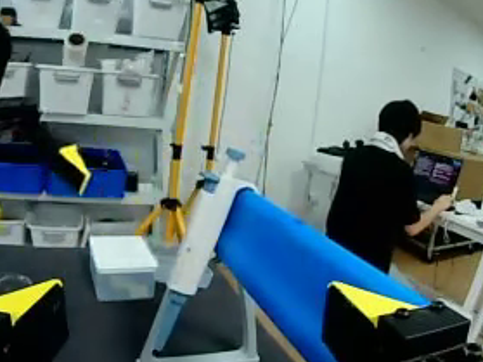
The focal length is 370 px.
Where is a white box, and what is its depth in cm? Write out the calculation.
Pixel: (123, 264)
Edges: (90, 267), (156, 267)
Size in pixels = 156 − 90 = 66 px
True size ≈ 10.8 cm
Distance = focal length × true size ÷ size in pixels = 370 × 10.8 ÷ 66 = 60.5 cm
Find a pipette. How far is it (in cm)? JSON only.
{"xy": [187, 260], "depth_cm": 32.9}
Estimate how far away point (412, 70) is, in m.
3.103
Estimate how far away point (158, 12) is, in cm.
178.3
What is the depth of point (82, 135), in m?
2.311
